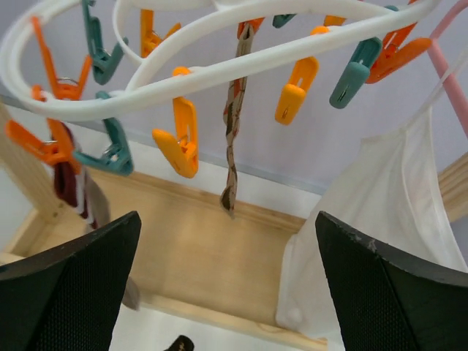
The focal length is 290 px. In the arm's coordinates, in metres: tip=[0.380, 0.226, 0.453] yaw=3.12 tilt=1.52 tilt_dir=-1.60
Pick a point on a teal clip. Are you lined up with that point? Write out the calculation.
Teal clip: at (104, 62)
Spot straight below the gripper: (188, 338)
Gap right in the picture ≈ -0.095 m
Gap up in the picture ≈ 0.127 m
Picture right, in the arm's axes = (cos(yaw), sin(yaw)) = (cos(3.12), sin(3.12)) = (-1.000, 0.022)
Picture up, in the arm's axes = (-sin(yaw), cos(yaw)) = (-0.022, -1.000)
Move = gap right * picture right + gap up * picture up = -0.095 * (-1.000, 0.022) + 0.127 * (-0.022, -1.000) = (0.092, -0.129) m
Goal = tip + move = (0.380, 0.226) + (0.092, -0.129) = (0.472, 0.097) m
Distance to move = sqrt(0.092^2 + (-0.129)^2) = 0.158 m
Lined up (within 0.02 m)? 0.158 >= 0.02, so no
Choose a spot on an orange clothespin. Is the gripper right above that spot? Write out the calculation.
Orange clothespin: at (150, 39)
Spot straight below the gripper: (188, 338)
Gap right in the picture ≈ -0.064 m
Gap up in the picture ≈ 0.151 m
Picture right, in the arm's axes = (cos(yaw), sin(yaw)) = (cos(3.12), sin(3.12)) = (-1.000, 0.022)
Picture up, in the arm's axes = (-sin(yaw), cos(yaw)) = (-0.022, -1.000)
Move = gap right * picture right + gap up * picture up = -0.064 * (-1.000, 0.022) + 0.151 * (-0.022, -1.000) = (0.061, -0.152) m
Goal = tip + move = (0.380, 0.226) + (0.061, -0.152) = (0.441, 0.074) m
Distance to move = sqrt(0.061^2 + (-0.152)^2) = 0.164 m
Lined up (within 0.02 m)? 0.164 >= 0.02, so no
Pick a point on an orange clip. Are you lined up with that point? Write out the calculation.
Orange clip: at (306, 67)
Spot straight below the gripper: (188, 338)
Gap right in the picture ≈ 0.044 m
Gap up in the picture ≈ 0.089 m
Picture right, in the arm's axes = (cos(yaw), sin(yaw)) = (cos(3.12), sin(3.12)) = (-1.000, 0.022)
Picture up, in the arm's axes = (-sin(yaw), cos(yaw)) = (-0.022, -1.000)
Move = gap right * picture right + gap up * picture up = 0.044 * (-1.000, 0.022) + 0.089 * (-0.022, -1.000) = (-0.046, -0.088) m
Goal = tip + move = (0.380, 0.226) + (-0.046, -0.088) = (0.334, 0.138) m
Distance to move = sqrt((-0.046)^2 + (-0.088)^2) = 0.099 m
Lined up (within 0.02 m)? 0.099 >= 0.02, so no
